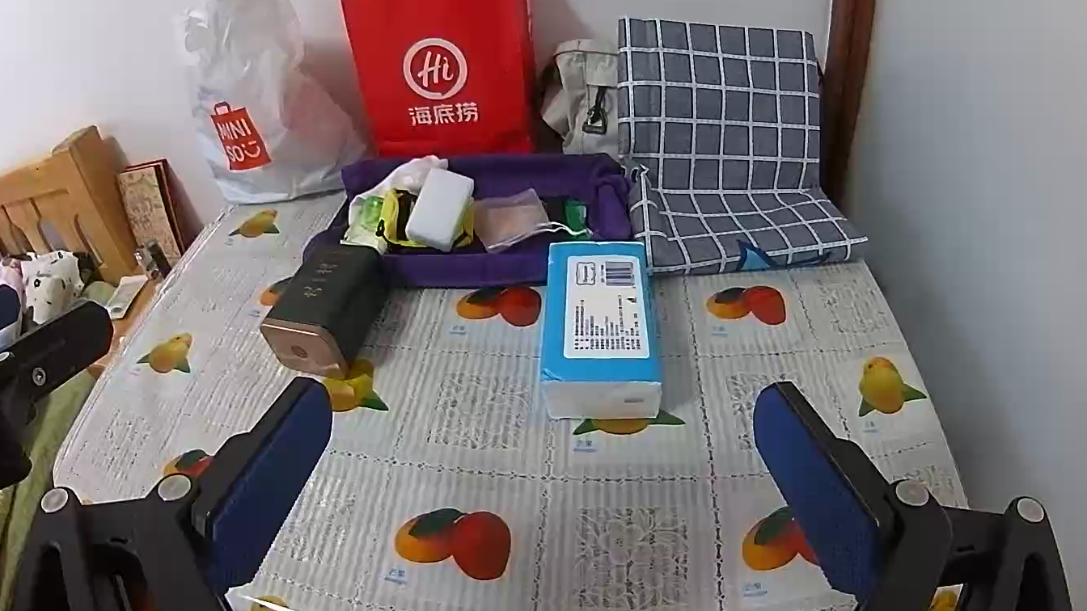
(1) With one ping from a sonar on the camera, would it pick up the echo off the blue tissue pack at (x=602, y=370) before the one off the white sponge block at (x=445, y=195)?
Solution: Yes
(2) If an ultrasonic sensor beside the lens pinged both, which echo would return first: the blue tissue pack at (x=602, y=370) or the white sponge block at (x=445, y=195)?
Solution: The blue tissue pack
